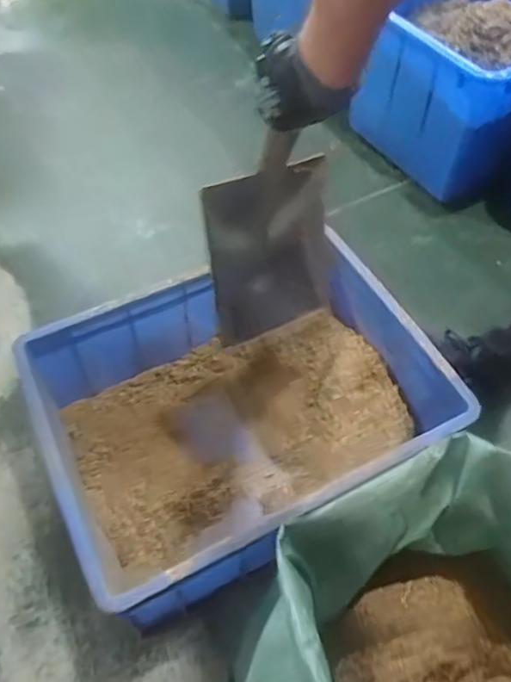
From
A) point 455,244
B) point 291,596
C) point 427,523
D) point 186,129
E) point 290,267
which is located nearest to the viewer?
point 291,596

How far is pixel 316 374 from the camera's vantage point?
1006mm

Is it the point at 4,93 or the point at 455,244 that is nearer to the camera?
the point at 455,244

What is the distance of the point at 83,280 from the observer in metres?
1.311

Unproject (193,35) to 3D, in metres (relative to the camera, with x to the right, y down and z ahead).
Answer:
(-0.184, -0.898, 1.738)

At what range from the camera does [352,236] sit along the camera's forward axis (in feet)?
4.216

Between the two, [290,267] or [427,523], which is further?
[290,267]

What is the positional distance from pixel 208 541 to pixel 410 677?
430 millimetres

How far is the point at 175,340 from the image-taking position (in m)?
1.038

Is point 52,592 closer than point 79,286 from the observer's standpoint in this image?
Yes

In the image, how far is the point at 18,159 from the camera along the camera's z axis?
1.424 metres

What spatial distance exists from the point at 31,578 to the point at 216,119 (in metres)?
1.139

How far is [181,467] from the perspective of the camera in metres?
0.974

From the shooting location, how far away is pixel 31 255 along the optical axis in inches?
50.92

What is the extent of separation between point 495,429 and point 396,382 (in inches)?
14.70

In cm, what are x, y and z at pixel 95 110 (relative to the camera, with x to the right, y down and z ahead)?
(-40.1, -57.6, 147.8)

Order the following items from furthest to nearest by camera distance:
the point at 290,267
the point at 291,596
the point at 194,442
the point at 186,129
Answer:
the point at 186,129 > the point at 194,442 > the point at 290,267 > the point at 291,596

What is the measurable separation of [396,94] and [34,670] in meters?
1.209

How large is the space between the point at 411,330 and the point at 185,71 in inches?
44.02

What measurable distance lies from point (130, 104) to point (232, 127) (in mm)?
270

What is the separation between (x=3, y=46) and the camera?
1.641 meters

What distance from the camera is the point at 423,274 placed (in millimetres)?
1246

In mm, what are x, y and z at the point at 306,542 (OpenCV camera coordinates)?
(51, 199, 598)
